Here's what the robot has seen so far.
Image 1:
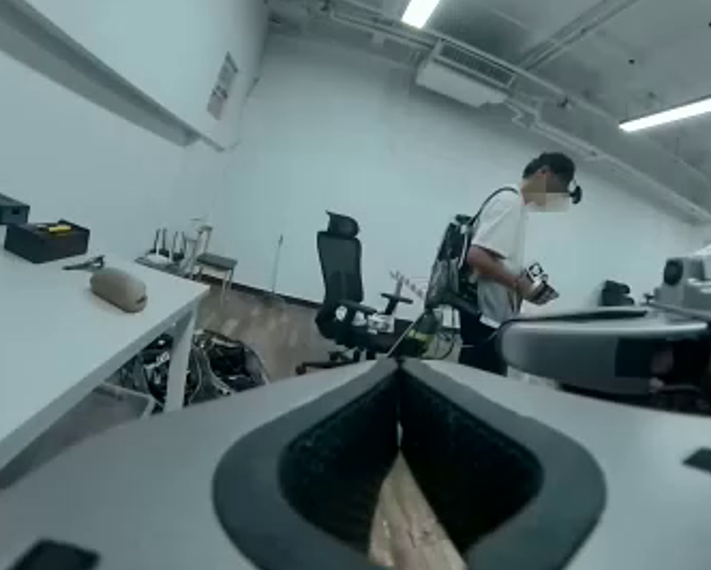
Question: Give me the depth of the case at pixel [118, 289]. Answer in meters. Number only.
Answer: 0.72

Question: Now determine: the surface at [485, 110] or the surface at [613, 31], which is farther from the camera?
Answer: surface at [485, 110]

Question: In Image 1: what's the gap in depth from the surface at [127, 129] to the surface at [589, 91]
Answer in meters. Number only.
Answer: 1.19

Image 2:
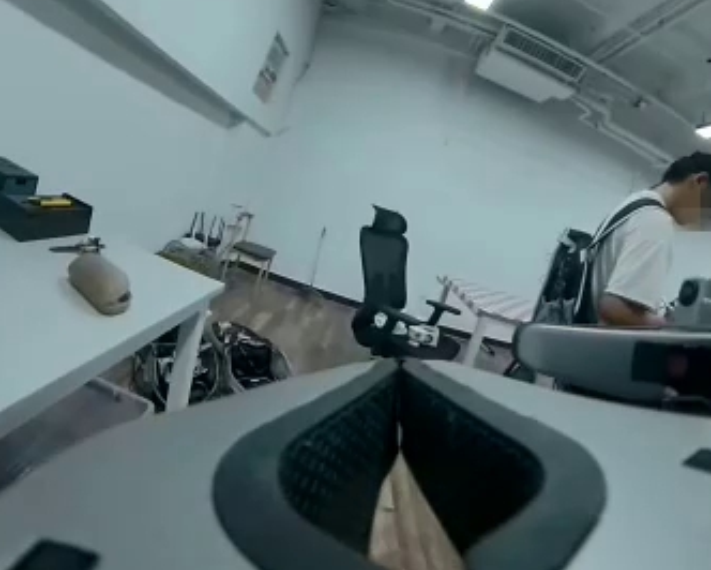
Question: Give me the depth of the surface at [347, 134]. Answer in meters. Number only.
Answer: 2.99

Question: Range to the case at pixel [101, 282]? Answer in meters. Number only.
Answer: 0.55

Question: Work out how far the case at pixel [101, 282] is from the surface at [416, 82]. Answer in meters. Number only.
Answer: 3.27

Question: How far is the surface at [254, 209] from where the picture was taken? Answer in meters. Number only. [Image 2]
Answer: 3.18

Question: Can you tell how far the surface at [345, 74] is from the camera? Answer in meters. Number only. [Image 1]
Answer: 3.06

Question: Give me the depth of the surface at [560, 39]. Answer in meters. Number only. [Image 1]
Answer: 2.06

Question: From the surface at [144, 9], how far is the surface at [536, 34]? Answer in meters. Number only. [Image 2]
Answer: 2.67

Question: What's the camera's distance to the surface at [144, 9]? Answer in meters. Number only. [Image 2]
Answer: 0.90

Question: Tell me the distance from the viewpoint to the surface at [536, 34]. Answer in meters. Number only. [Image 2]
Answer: 1.80

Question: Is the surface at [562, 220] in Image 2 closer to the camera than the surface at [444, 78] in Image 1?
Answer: no

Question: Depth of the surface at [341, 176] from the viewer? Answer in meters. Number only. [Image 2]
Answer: 3.09

